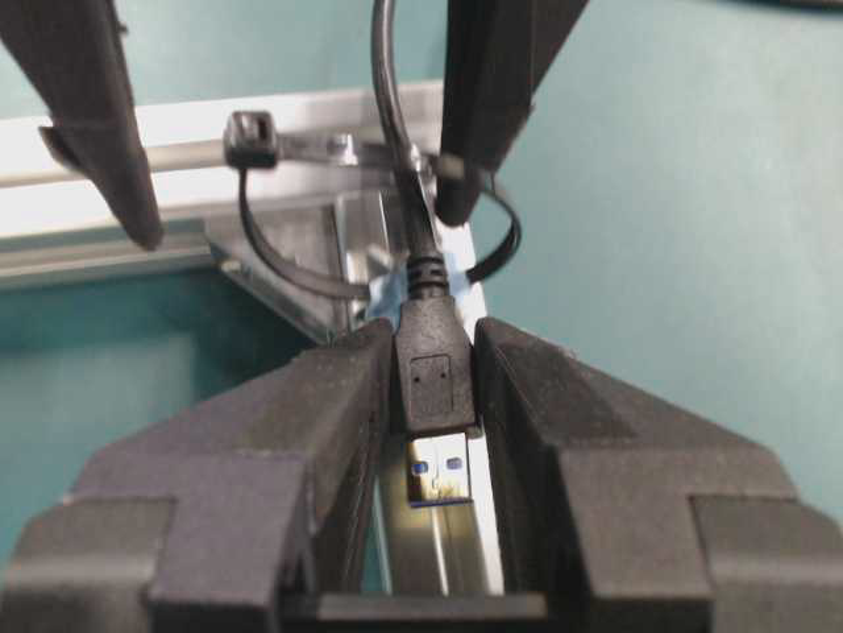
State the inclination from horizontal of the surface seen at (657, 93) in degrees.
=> 0
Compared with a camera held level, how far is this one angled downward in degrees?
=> 67
